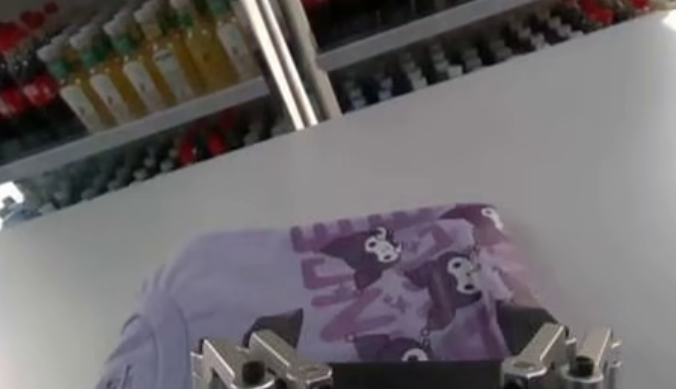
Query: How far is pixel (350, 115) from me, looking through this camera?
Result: It's roughly 557 mm from the lens.
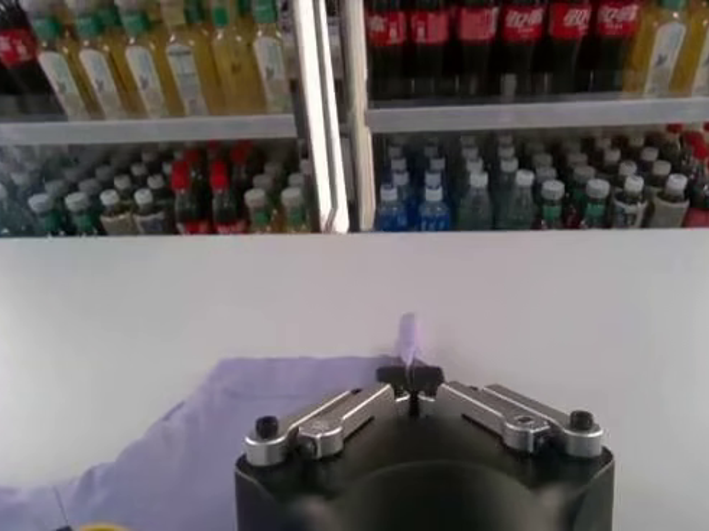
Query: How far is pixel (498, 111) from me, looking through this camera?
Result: It's roughly 718 mm from the lens.
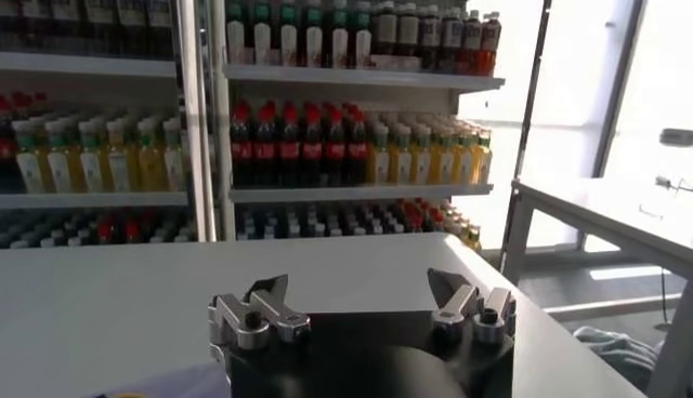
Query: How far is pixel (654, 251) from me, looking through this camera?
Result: It's roughly 665 mm from the lens.
